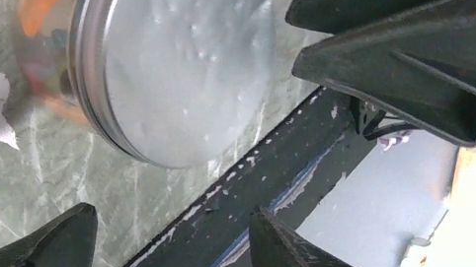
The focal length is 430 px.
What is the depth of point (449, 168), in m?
0.762
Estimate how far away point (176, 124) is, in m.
0.147
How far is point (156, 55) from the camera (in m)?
0.133
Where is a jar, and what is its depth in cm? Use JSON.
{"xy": [144, 24], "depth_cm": 12.6}
